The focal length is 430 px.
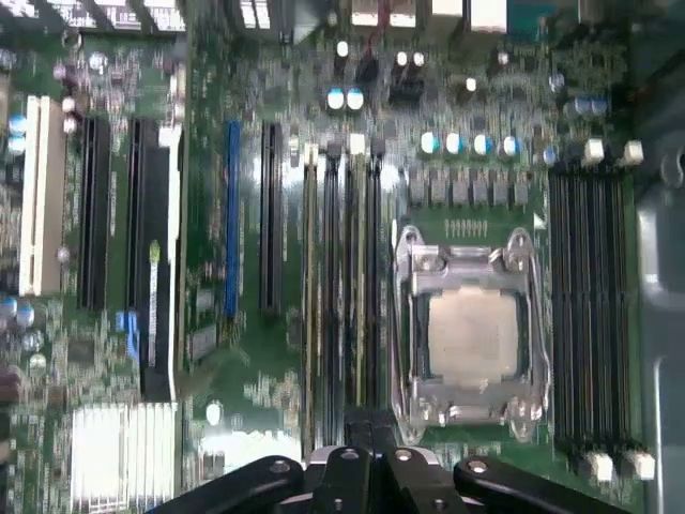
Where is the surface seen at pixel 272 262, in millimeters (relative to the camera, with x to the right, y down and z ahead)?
(-32, 0, 201)

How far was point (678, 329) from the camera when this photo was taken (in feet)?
0.643

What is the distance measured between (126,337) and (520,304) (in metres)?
0.189

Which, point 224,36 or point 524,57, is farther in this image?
point 524,57

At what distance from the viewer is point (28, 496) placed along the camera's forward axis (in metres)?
0.189

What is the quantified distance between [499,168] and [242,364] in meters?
0.159

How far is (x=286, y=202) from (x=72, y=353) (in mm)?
121

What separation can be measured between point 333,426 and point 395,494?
0.099 m

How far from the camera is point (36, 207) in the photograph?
0.184 metres

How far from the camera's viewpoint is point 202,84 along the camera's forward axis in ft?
0.486

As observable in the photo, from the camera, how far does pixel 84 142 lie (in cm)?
19.2

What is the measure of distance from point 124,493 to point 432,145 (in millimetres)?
213

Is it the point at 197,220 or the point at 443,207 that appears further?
the point at 443,207

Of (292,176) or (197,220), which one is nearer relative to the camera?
(197,220)

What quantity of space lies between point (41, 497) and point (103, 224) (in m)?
0.127

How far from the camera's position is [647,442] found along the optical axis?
0.208m

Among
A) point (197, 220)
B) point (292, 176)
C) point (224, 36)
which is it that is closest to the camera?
point (197, 220)

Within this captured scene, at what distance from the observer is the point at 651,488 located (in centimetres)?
20.7

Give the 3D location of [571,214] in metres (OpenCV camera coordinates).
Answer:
(0.117, -0.025, 0.213)

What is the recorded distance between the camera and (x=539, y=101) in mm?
217

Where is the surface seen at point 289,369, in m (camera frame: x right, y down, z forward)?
(-0.024, 0.050, 0.201)

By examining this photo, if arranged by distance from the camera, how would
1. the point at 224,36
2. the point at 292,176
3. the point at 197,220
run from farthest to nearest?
1. the point at 292,176
2. the point at 224,36
3. the point at 197,220

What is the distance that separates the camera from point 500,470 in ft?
0.355
